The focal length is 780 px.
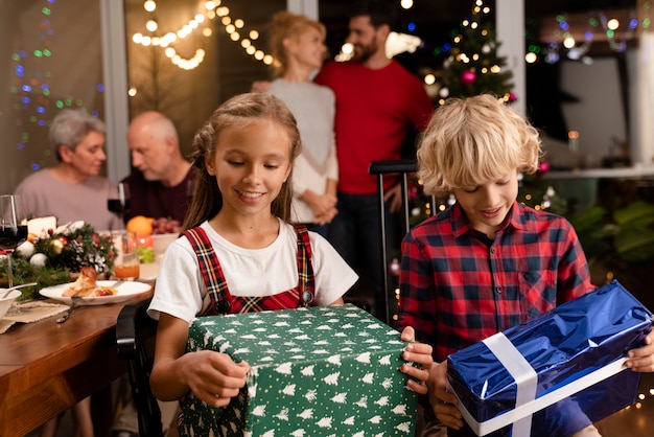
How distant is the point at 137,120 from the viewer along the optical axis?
12.3 ft

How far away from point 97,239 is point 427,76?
2.49 m

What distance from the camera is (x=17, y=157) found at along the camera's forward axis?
4559 mm

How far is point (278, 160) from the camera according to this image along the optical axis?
1640 millimetres

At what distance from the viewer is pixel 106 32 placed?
4.64 meters

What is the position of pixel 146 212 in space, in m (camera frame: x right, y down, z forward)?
(-0.84, -0.03, 3.65)

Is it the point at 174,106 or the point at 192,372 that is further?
the point at 174,106

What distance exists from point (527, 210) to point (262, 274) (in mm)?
601

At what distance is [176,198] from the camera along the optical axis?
3578mm

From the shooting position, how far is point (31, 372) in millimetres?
1316

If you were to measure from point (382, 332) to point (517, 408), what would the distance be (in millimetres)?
246

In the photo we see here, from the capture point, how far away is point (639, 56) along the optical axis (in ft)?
17.0

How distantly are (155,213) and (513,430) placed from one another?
8.59 feet

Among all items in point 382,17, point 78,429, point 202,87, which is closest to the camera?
point 78,429

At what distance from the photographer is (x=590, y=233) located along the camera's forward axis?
425 cm

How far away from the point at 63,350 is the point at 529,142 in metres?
1.05

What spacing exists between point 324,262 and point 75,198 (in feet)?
6.99

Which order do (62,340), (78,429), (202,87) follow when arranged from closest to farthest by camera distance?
(62,340) → (78,429) → (202,87)

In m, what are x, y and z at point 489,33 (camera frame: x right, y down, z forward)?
(0.82, -0.93, 3.95)

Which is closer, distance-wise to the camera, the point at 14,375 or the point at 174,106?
the point at 14,375

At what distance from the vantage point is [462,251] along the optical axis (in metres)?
1.71

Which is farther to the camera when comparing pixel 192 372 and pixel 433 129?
pixel 433 129

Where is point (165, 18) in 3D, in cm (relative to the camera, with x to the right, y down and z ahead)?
(-95, -117, 458)
